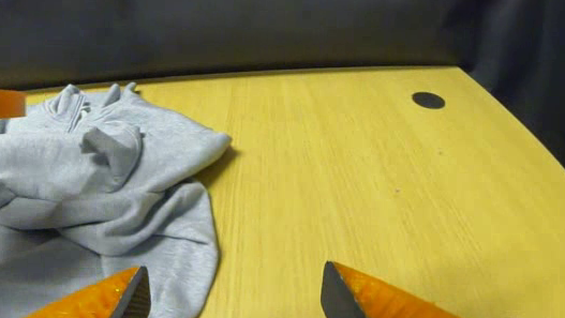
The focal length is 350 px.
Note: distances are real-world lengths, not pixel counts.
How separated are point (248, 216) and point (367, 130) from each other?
0.219 metres

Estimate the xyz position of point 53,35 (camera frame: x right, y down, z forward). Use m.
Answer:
(-0.428, -0.260, 0.505)

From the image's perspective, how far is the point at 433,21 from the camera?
560 mm

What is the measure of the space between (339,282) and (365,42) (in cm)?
55.0

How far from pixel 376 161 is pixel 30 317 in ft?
1.251

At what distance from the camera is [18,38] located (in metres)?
0.489

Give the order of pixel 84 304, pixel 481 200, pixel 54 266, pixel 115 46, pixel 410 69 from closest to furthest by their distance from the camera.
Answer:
1. pixel 84 304
2. pixel 54 266
3. pixel 481 200
4. pixel 115 46
5. pixel 410 69

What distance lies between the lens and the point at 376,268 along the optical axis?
285 mm

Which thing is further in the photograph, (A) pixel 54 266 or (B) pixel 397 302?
(A) pixel 54 266

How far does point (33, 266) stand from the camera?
252mm

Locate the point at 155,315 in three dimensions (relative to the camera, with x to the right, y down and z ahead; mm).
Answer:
(-95, 144, 235)

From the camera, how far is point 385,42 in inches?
23.03

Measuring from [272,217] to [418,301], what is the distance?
0.236 meters

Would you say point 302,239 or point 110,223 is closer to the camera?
point 110,223

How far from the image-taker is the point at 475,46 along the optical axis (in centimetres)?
60.2

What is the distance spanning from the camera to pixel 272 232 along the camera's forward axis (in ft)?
1.065

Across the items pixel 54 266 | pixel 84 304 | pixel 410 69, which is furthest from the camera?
pixel 410 69

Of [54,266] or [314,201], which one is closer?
[54,266]

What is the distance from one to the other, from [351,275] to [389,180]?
0.848 ft

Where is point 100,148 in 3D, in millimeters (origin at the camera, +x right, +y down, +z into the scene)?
(-185, -10, 316)

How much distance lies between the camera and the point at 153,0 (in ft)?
1.620

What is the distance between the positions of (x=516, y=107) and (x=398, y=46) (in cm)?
37.3

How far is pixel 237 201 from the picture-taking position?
35.9cm
